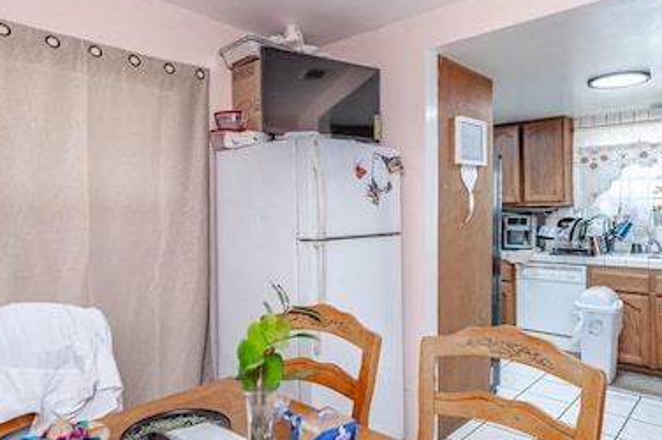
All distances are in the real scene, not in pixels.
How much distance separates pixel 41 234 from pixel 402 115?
178cm

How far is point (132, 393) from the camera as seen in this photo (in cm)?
217

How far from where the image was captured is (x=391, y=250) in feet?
7.95

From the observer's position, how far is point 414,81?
242cm

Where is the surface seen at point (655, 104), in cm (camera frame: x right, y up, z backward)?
(272, 97, -372)

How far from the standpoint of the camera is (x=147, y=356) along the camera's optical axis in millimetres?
2213

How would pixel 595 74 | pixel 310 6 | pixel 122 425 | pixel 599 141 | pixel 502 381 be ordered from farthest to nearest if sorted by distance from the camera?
pixel 599 141
pixel 502 381
pixel 595 74
pixel 310 6
pixel 122 425

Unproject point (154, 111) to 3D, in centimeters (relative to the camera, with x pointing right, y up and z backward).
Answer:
(-85, 52, -224)

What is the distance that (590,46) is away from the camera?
2383mm

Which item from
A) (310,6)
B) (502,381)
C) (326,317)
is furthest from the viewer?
(502,381)

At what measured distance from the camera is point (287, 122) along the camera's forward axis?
91.4 inches

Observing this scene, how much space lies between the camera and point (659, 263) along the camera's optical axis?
3387 millimetres

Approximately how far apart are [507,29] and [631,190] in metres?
2.75

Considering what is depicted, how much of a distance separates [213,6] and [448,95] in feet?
4.34

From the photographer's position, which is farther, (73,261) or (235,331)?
(235,331)

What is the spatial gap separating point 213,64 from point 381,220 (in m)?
1.23

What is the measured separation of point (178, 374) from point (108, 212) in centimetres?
87

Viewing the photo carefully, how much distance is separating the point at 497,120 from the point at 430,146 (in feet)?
7.92

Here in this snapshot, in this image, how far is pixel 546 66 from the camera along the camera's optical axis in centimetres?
270

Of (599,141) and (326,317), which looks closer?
(326,317)

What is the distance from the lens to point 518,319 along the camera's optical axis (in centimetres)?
417

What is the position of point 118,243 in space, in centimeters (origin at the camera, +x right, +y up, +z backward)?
(-96, -11, -213)

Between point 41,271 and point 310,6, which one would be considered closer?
point 41,271
